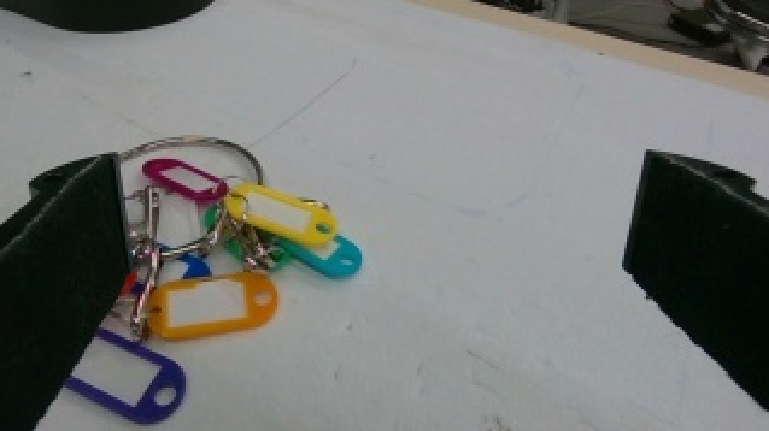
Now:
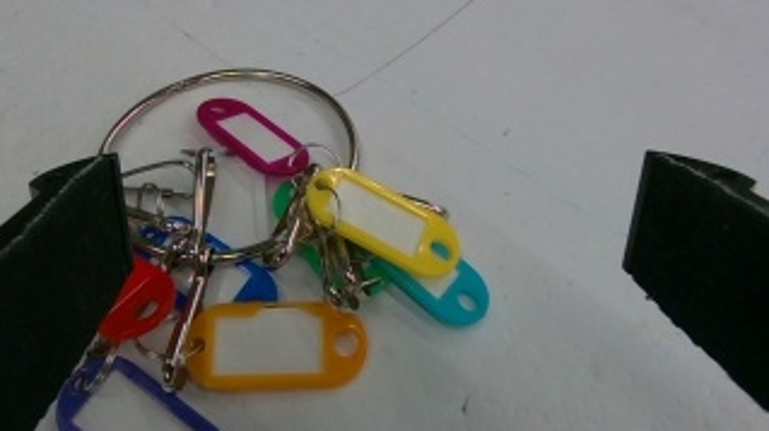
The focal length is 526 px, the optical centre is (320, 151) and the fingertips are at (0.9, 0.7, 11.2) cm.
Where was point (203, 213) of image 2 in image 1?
[152, 228]
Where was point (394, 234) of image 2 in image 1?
[289, 221]
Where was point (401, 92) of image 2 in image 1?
[294, 140]
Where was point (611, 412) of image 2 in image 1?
[449, 314]
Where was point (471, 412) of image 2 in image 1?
[354, 329]
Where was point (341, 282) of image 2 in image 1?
[253, 253]
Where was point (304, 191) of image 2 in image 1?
[224, 203]
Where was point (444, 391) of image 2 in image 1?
[335, 318]
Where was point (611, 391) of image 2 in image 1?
[449, 302]
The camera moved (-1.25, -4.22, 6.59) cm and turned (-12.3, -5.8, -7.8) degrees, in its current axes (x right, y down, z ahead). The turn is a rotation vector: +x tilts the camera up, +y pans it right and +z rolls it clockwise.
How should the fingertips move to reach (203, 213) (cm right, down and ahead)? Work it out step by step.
Same point in image 1: (152, 228)
Lens distortion: small
With the camera's turn undone = (152, 228) rotated by (12.3, 5.8, 7.8) degrees = (209, 95)
Disparity in y = 95 - 213 = -118 px
Pixels from centre = 95 - 151 = -56 px
Depth = (focal length * move down - pixels from centre * move ahead) / disparity = (526 * (-4.22) - (-56) * 6.59) / (-118) = (-2219.72 - (-369.04)) / (-118) = -1850.68 / (-118) = 15.7 cm
Right of the camera = (x - centre x) * depth / focal length = (203 - 320) * 15.7 / 526 = -3.5 cm
Down from the camera = (y - centre y) * depth / focal length = (213 - 151) * 15.7 / 526 = 1.9 cm
From the fingertips = (right, down, depth) - fingertips = (-3.5, 1.9, 15.7) - (0.9, 0.7, 11.2) = (-4.4, 1.2, 4.5) cm
Would closing now pinch that exact spot? no
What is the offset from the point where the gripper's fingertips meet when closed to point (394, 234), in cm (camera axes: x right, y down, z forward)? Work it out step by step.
Same point in image 1: (289, 221)
Lens distortion: small
With the camera's turn undone = (289, 221) rotated by (12.3, 5.8, 7.8) degrees = (341, 107)
Disparity in y = 107 - 234 = -127 px
Pixels from centre = 107 - 151 = -44 px
Depth = (focal length * move down - pixels from centre * move ahead) / disparity = (526 * (-4.22) - (-44) * 6.59) / (-127) = (-2219.72 - (-289.96)) / (-127) = -1929.76 / (-127) = 15.2 cm
Right of the camera = (x - centre x) * depth / focal length = (394 - 320) * 15.2 / 526 = 2.1 cm
Down from the camera = (y - centre y) * depth / focal length = (234 - 151) * 15.2 / 526 = 2.4 cm
From the fingertips = (right, down, depth) - fingertips = (2.1, 2.4, 15.2) - (0.9, 0.7, 11.2) = (1.2, 1.7, 4.0) cm
Would closing now pinch that exact spot? no
